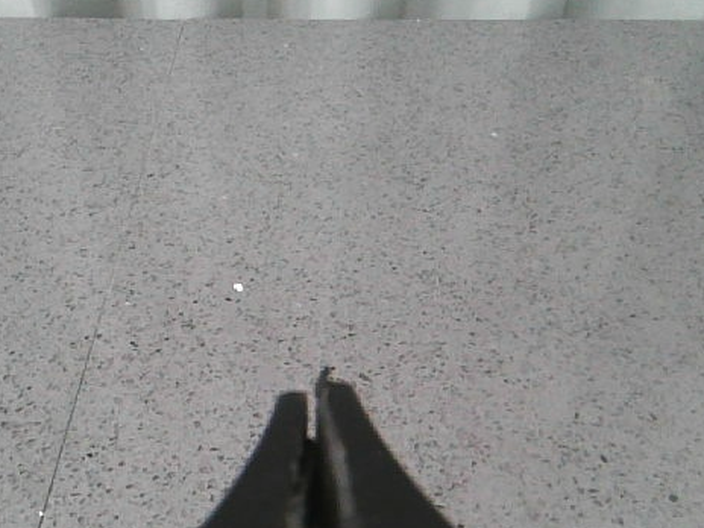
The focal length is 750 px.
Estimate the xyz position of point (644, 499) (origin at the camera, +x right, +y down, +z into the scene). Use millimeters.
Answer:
(110, 89, 297)

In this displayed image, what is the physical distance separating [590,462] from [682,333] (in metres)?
0.093

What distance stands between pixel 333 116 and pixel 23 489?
0.297m

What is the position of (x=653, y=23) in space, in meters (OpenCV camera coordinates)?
(0.240, -0.193, 0.613)

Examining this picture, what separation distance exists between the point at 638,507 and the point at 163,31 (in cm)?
46.3

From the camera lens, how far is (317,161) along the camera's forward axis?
1.472ft

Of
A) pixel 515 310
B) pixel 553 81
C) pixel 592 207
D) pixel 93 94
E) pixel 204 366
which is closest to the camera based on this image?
pixel 204 366

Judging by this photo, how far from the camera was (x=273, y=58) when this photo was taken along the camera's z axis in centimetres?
54.2

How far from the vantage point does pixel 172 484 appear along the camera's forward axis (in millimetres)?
287

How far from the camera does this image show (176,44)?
553 mm

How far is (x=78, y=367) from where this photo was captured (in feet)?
1.063

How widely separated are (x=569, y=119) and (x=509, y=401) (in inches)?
9.53

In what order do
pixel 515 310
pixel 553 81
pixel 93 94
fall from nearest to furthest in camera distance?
pixel 515 310
pixel 93 94
pixel 553 81

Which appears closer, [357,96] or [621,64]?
[357,96]

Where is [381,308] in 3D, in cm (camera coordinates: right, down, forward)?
(1.4, 2.1, 36.1)

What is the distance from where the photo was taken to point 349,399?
0.360ft

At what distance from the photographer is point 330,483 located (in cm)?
8.8

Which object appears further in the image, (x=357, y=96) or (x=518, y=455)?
(x=357, y=96)

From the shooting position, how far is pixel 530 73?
54.1 centimetres

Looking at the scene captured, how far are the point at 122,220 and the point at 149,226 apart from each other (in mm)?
17

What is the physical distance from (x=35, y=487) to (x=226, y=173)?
211mm

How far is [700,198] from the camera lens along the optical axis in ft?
1.447
